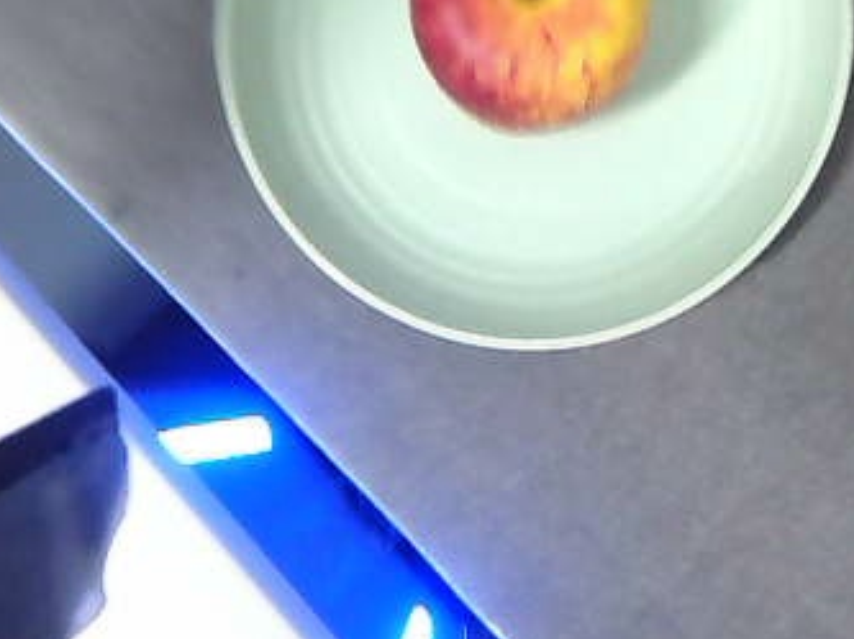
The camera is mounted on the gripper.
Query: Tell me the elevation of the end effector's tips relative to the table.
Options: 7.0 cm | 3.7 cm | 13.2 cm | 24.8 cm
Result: 24.8 cm
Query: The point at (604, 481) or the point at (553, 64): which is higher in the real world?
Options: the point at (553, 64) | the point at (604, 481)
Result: the point at (553, 64)
